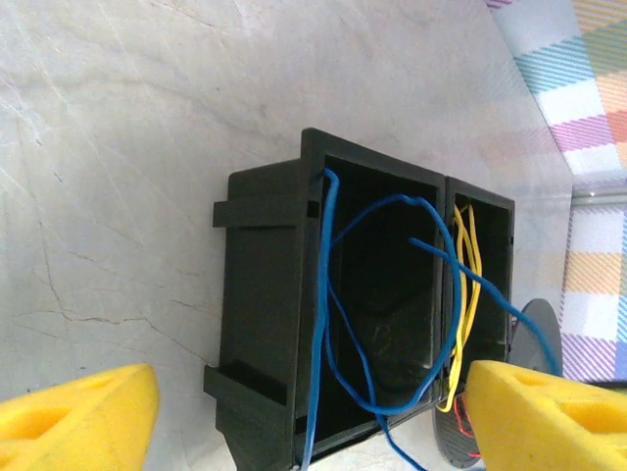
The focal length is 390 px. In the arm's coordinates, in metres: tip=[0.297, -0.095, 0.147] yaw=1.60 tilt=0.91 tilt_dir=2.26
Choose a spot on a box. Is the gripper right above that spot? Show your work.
Box: at (265, 294)
Spot straight below the gripper: (117, 321)
Error right in the picture ≈ 0.052 m
Error up in the picture ≈ 0.012 m
Picture right, in the arm's axes = (cos(yaw), sin(yaw)) = (cos(1.60), sin(1.60)) = (-0.029, 1.000)
Picture up, in the arm's axes = (-sin(yaw), cos(yaw)) = (-1.000, -0.029)
Move = error right × picture right + error up × picture up = 0.052 × (-0.029, 1.000) + 0.012 × (-1.000, -0.029) = (-0.014, 0.052) m
New position = tip + move = (0.297, -0.095) + (-0.014, 0.052) = (0.283, -0.043) m
Distance to move = √((-0.014)² + 0.052²) = 0.054 m
Lined up (within 0.02 m)? 0.054 ≥ 0.02, so no
